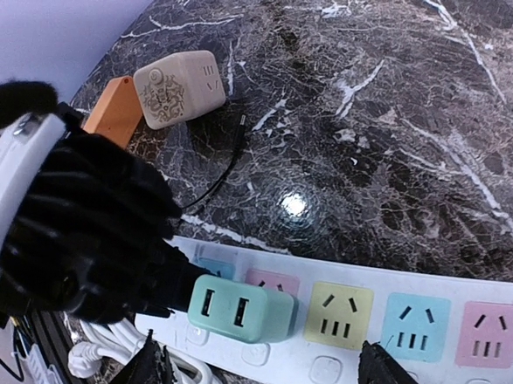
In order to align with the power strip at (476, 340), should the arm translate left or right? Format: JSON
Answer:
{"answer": "right"}
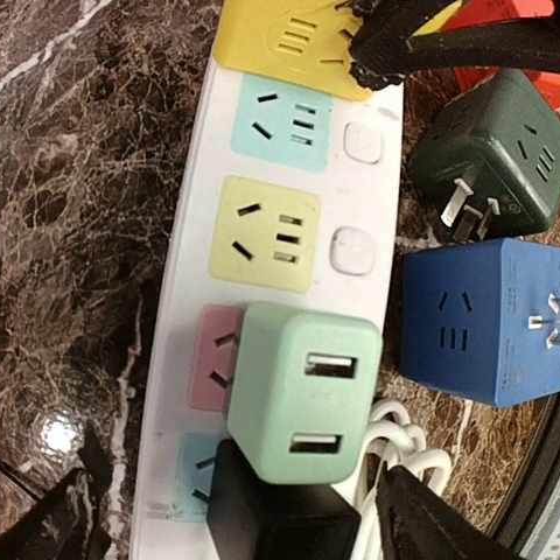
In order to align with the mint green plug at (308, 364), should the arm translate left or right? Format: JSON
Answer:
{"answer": "right"}
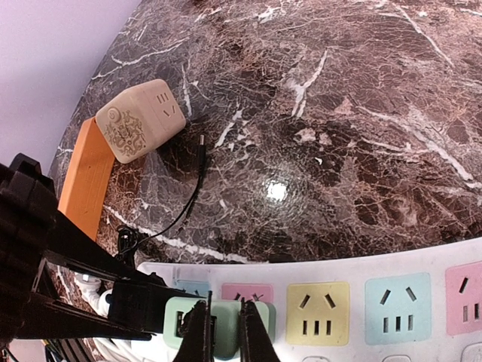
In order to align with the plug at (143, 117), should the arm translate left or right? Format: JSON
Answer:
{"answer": "left"}
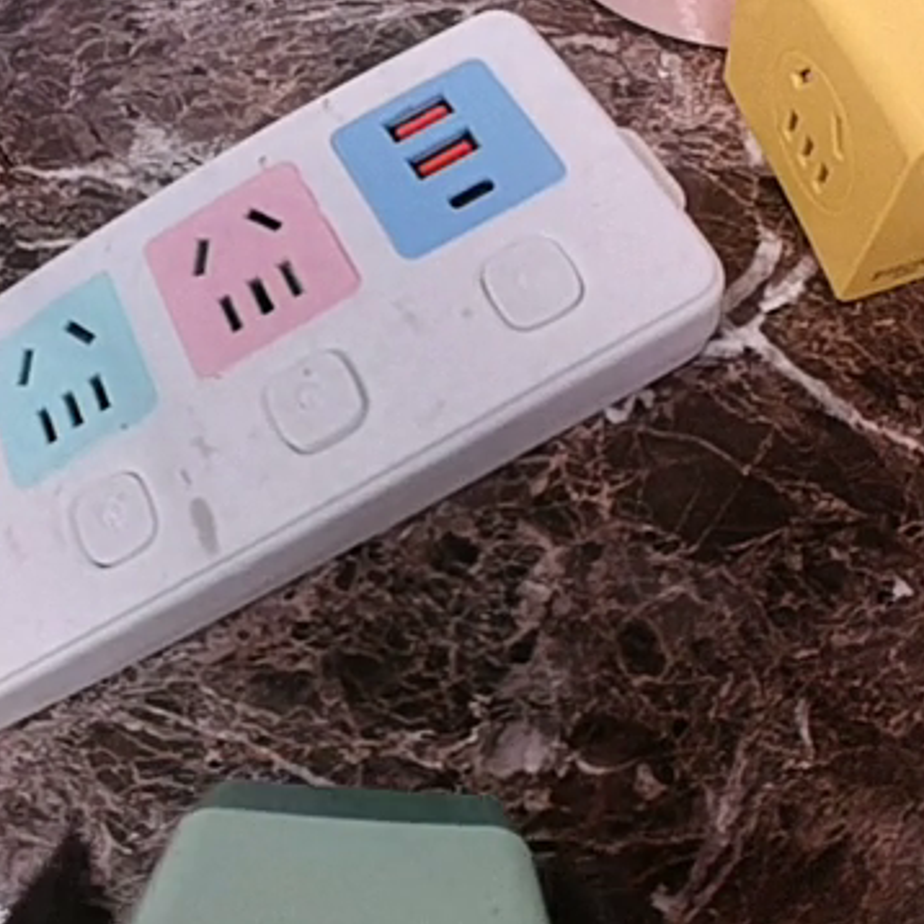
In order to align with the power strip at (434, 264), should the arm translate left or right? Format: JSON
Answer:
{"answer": "right"}
